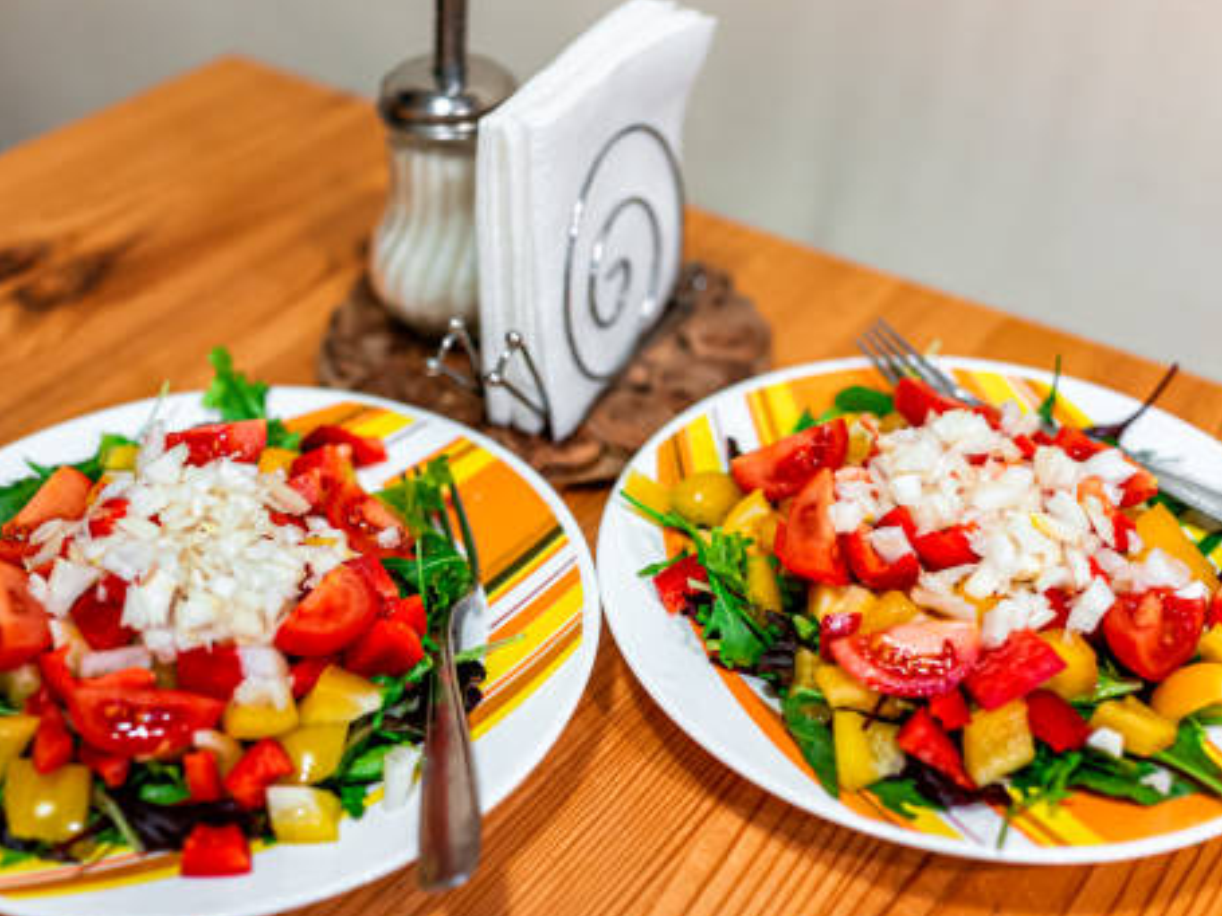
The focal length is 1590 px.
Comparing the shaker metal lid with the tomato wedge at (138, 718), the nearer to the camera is the tomato wedge.
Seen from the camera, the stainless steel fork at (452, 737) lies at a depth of 19.5in.
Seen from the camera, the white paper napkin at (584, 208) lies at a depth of 24.6in.
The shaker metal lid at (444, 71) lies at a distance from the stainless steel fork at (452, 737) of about 11.4in.
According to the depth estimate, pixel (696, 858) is 20.2in from the camera.
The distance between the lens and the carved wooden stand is 26.6in.
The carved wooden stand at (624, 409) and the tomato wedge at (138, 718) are 10.5in apart.
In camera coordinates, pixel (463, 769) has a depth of 19.0in.
